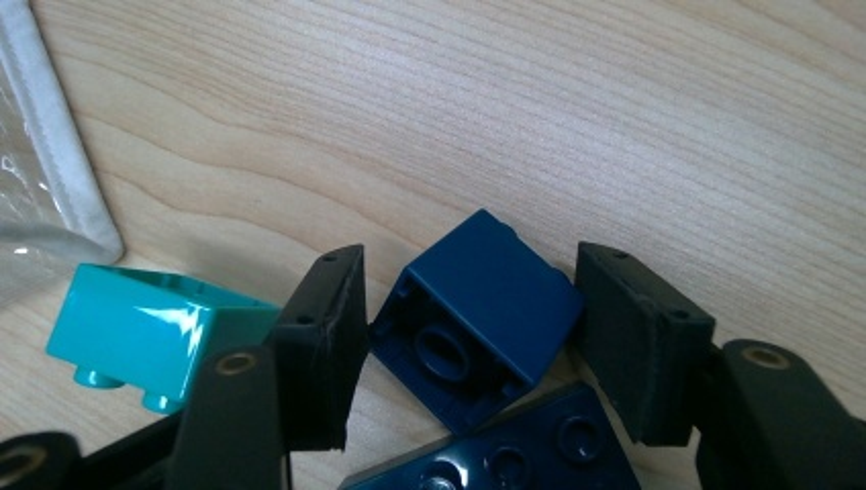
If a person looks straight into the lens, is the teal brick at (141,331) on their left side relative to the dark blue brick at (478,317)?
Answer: no
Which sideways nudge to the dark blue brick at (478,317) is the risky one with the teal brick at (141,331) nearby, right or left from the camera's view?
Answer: left
